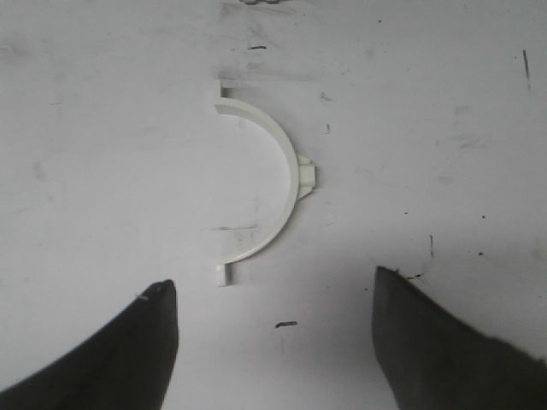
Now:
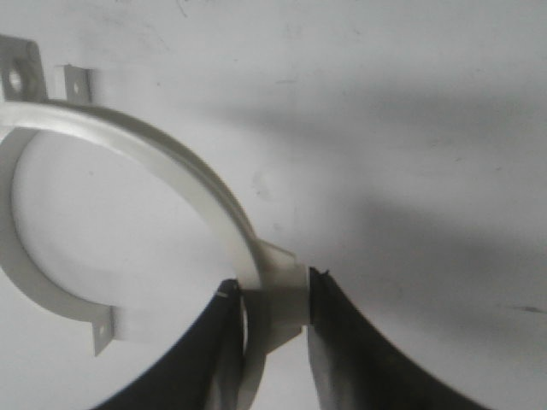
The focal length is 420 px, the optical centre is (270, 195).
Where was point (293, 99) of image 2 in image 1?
[56, 115]
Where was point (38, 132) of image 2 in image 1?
out of view
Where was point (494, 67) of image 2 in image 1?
[172, 85]
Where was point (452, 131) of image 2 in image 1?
[155, 123]
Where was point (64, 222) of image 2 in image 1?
out of view
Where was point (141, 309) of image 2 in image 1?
out of view
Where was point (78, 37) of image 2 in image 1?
out of view
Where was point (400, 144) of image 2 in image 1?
[125, 134]
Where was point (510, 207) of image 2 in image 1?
[196, 163]
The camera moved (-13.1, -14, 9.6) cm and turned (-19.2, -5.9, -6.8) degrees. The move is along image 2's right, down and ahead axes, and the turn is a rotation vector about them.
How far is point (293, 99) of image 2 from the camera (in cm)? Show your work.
In image 1: (56, 115)
Lens distortion: small
Corrected for the turn = (56, 115) rotated by (19.2, 5.9, 6.8) degrees = (103, -65)
Disparity in x = 103 − 293 = -190 px
Pixels from centre = 103 − 270 = -167 px
Depth = (focal length × move right − pixels from centre × move ahead) / disparity = (420 × (-13.1) − (-167) × 9.6) / (-190) = (-5502 − (-1603.2)) / (-190) = -3898.8 / (-190) = 20.5 cm
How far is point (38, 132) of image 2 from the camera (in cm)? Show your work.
In image 1: out of view, so can't triangulate
Depth ≈ 22.8 cm
